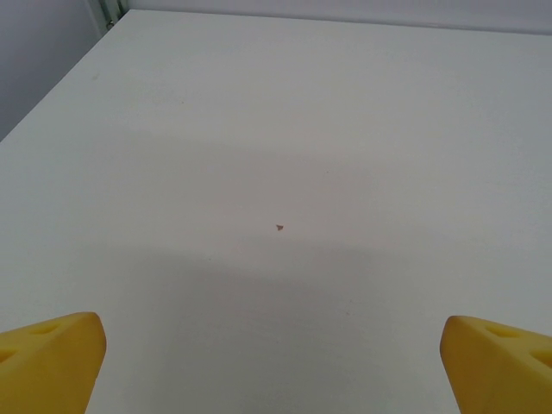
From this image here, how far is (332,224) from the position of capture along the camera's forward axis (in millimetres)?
212

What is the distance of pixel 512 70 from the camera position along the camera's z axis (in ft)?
1.033

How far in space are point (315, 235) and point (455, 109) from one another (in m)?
0.178

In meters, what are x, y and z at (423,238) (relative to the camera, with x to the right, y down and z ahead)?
(0.092, 0.019, 0.206)

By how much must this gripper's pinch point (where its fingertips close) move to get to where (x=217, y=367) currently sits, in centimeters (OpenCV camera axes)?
(-2.9, 4.3, 7.0)

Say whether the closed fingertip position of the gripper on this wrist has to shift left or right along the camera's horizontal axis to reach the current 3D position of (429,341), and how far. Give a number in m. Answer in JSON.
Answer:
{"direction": "right", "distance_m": 0.077}

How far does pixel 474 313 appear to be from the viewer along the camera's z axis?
17.8 centimetres

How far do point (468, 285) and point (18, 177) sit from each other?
0.987ft

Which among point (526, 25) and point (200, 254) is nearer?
point (200, 254)

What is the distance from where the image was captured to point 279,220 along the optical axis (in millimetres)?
214

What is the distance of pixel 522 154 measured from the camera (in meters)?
0.248

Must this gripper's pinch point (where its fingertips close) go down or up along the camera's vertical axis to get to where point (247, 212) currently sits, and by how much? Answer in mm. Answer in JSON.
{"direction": "up", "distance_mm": 31}

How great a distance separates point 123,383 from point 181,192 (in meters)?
0.116

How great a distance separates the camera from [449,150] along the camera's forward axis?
251 millimetres

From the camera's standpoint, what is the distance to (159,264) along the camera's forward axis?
196mm

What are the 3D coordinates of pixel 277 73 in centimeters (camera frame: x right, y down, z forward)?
(0.4, -12.3, 31.3)

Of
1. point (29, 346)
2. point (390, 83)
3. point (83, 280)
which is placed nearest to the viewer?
point (29, 346)

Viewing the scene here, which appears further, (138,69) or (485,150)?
(138,69)

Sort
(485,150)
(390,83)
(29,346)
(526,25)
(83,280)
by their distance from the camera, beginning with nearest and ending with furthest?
(29,346), (83,280), (485,150), (390,83), (526,25)

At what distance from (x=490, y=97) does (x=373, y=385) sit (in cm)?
26.4

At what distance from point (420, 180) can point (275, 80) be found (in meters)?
0.156

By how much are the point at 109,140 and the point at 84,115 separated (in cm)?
4.4

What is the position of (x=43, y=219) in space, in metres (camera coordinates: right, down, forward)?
(-0.147, 0.008, 0.215)

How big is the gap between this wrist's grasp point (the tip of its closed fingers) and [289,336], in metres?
0.085

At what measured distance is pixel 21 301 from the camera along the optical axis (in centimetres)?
18.3

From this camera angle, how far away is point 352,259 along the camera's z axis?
19.8 centimetres

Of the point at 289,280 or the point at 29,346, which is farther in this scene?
the point at 289,280
